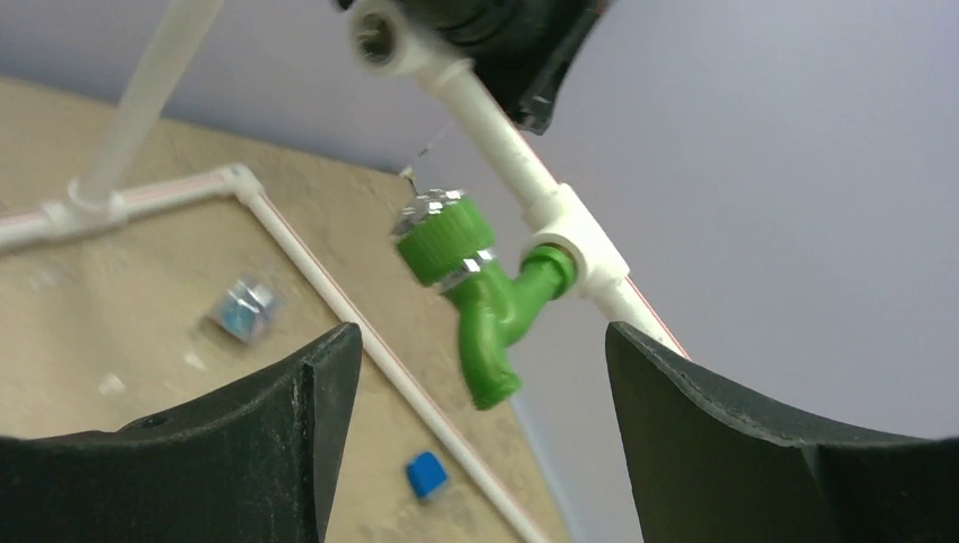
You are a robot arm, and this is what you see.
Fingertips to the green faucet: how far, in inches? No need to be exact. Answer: 2
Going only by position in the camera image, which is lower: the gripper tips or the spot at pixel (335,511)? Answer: the spot at pixel (335,511)
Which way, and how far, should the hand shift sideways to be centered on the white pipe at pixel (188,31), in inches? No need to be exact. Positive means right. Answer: -8
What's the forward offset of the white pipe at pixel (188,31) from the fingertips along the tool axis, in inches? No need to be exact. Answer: 10
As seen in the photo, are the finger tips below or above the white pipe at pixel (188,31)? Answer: below
